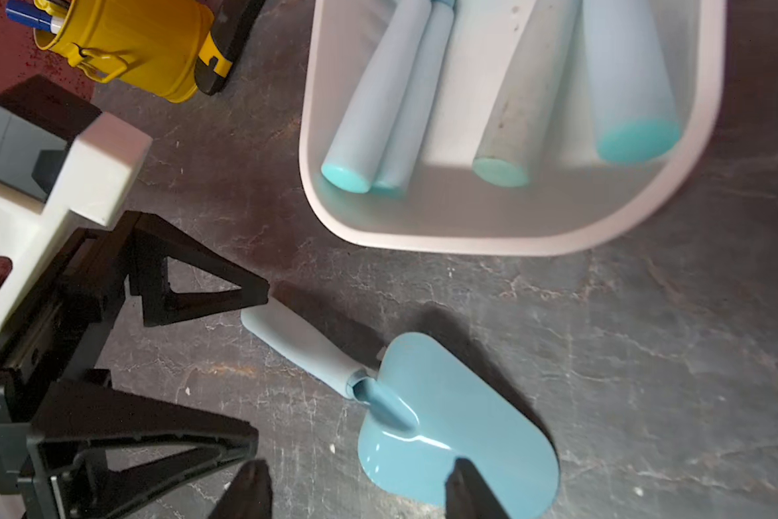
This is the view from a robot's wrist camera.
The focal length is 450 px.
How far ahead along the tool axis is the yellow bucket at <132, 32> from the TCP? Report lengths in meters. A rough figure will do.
0.32 meters
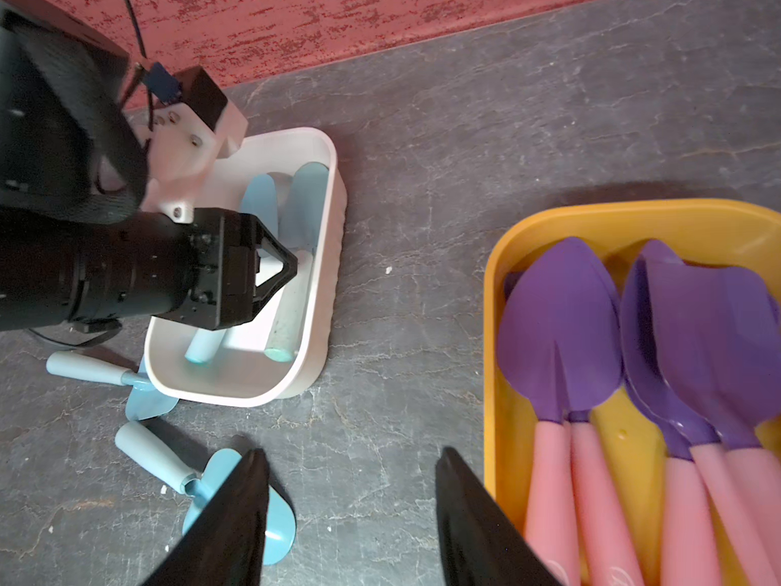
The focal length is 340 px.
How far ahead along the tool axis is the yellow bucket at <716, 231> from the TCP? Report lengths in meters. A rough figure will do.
0.13 meters
